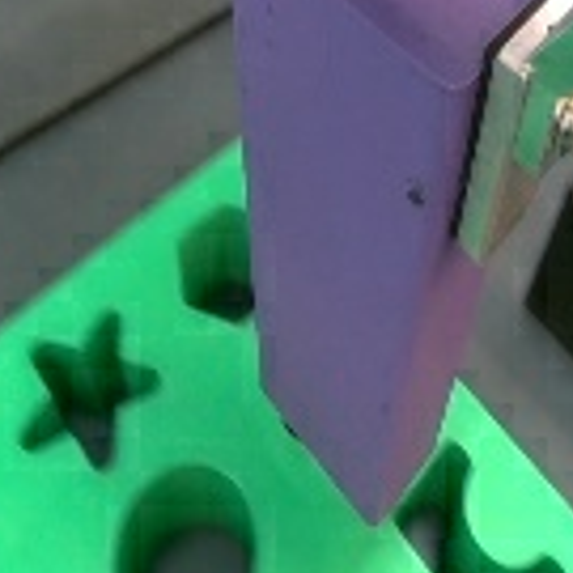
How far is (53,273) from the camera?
14.51 inches

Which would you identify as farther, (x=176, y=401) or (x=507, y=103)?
(x=176, y=401)

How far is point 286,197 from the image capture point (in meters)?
0.165

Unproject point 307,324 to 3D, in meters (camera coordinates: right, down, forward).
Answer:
(0.006, 0.008, 0.190)

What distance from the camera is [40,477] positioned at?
0.879 feet

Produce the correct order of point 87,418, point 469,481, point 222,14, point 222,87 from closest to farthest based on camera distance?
point 469,481 → point 87,418 → point 222,87 → point 222,14

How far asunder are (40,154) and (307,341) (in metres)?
0.270

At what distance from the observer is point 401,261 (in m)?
0.138

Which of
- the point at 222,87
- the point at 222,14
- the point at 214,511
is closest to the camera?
the point at 214,511

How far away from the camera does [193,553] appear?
0.989 feet

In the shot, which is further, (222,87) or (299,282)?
(222,87)

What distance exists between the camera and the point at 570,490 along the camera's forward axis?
1.039ft

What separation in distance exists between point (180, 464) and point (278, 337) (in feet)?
0.266

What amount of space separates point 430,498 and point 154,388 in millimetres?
128

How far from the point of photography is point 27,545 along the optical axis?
256 millimetres

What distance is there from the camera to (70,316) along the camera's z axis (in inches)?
11.82

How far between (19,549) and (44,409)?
0.148 ft

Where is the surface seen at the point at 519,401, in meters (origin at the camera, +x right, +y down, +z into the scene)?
(0.120, 0.044, 0.338)

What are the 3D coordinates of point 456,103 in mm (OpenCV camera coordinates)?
(28, -22, 106)

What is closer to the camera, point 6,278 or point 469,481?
point 469,481

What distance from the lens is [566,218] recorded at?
0.314 m

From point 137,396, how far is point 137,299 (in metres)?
0.033

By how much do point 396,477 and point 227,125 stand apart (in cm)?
25.3
